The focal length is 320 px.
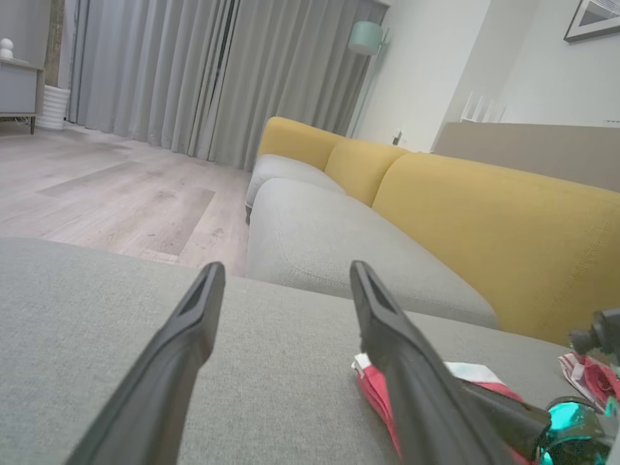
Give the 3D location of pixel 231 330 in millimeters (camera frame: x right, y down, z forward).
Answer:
(-77, 97, 303)

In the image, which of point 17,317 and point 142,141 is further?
point 142,141

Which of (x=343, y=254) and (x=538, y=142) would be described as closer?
(x=343, y=254)

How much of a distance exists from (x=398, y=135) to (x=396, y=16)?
4.897 ft

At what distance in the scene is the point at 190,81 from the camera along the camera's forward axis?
10.490ft

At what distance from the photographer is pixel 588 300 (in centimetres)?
70.3

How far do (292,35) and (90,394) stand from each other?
3720 millimetres

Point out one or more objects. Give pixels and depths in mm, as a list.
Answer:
- cushion (33, 336): 221 mm
- garment (374, 394): 243 mm

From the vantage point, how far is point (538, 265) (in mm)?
762

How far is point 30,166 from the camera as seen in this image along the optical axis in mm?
1579

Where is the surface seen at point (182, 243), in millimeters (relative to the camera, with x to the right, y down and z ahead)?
(-548, 45, 1317)

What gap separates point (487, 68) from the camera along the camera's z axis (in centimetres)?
181.0

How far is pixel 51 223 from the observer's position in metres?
1.110

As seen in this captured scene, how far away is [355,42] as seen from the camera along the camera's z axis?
2952 millimetres

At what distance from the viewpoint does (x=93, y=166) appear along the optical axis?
6.331 ft

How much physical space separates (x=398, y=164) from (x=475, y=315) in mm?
1054

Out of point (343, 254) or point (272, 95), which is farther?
point (272, 95)

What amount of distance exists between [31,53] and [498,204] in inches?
130.30
